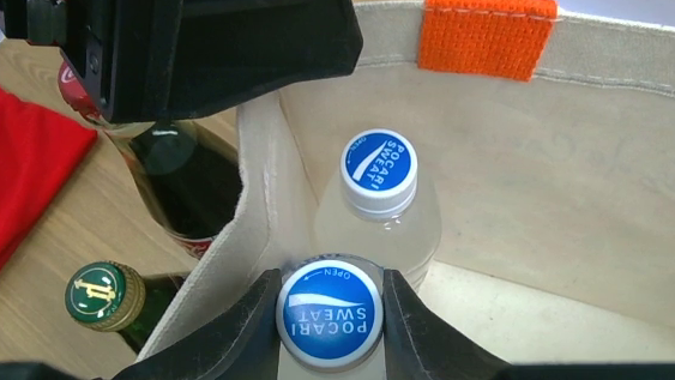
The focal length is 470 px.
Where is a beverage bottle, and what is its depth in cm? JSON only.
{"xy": [326, 307], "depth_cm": 12.1}
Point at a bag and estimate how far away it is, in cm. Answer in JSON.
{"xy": [584, 175], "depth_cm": 22.0}
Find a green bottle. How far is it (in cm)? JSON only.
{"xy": [110, 297], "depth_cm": 18.8}
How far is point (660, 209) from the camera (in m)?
0.222
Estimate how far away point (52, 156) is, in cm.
40.6
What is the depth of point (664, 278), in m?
0.278
